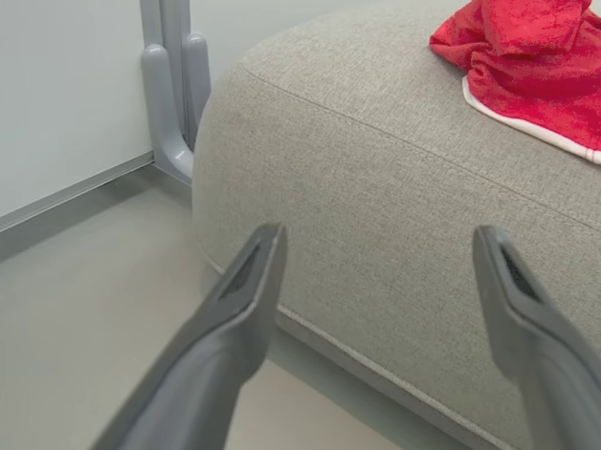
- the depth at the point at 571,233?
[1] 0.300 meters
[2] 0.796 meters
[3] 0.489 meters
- 1
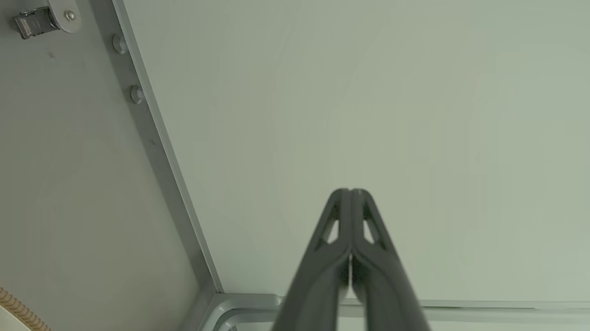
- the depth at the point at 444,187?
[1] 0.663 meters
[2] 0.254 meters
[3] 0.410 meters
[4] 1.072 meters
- 1
